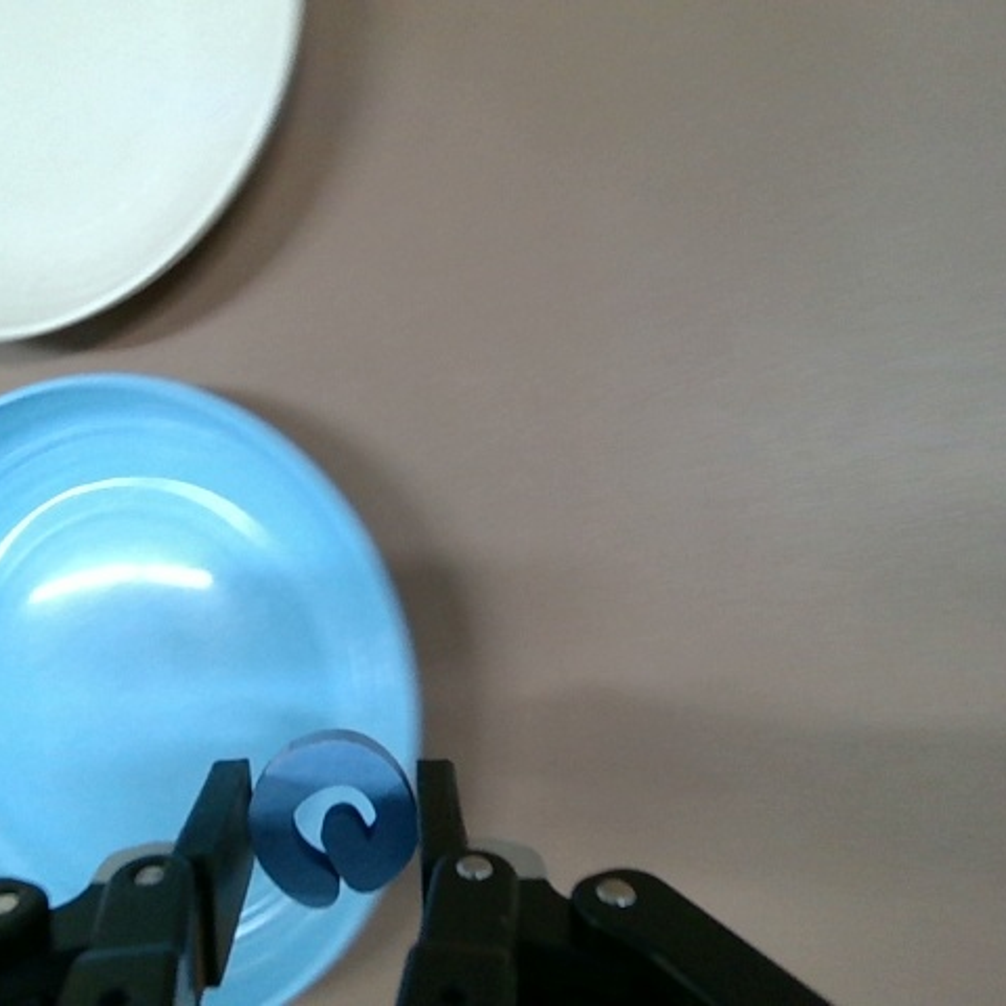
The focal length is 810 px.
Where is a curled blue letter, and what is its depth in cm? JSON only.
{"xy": [365, 854], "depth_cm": 14.8}
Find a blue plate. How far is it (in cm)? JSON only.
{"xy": [110, 592], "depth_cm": 26.7}
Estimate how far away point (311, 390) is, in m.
0.26
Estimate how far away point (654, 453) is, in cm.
23.2
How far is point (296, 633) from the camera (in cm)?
24.6
